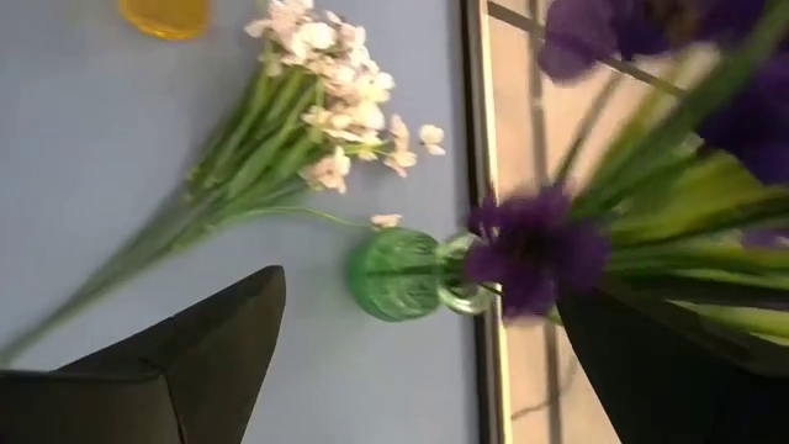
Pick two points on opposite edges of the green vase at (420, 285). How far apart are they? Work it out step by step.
True span ≈ 6.3 cm
Edge pixels: (415, 230), (424, 316)
Apparent span = √((424 - 415)² + (316 - 230)²) = 86 px
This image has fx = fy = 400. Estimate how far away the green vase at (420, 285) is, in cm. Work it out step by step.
Depth = focal length × true span / apparent span = 400 × 6.3 / 86 = 29.3 cm
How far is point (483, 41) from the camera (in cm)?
43.5
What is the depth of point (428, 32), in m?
0.418
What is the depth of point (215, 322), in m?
0.072
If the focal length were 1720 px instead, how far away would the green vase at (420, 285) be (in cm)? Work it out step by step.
Depth = focal length × true span / apparent span = 1720 × 6.3 / 86 = 126.0 cm
